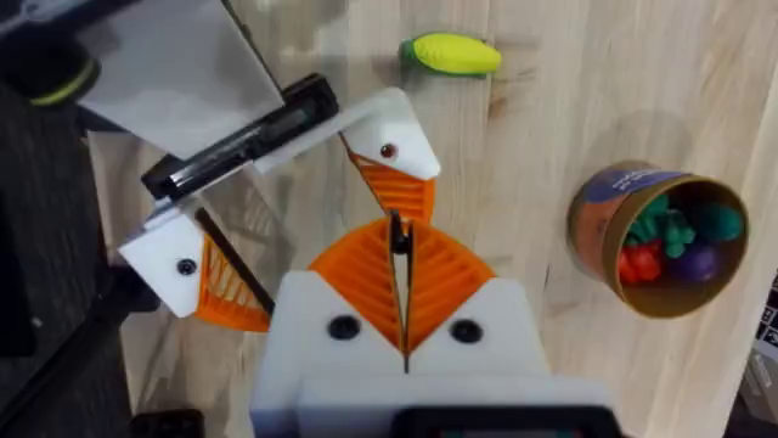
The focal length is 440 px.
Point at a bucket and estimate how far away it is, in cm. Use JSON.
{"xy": [658, 237], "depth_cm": 43.1}
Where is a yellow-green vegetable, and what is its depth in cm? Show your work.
Location: (452, 54)
Edges: (400, 48), (501, 60)
Size in pixels = sqrt((501 - 400)^2 + (60 - 48)^2) = 102 px
Physical size: about 9.2 cm
Depth = focal length * physical size / size in pixels = 440 * 9.2 / 102 = 39.7 cm
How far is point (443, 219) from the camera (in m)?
0.463
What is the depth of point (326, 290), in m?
0.155
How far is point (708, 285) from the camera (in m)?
0.433
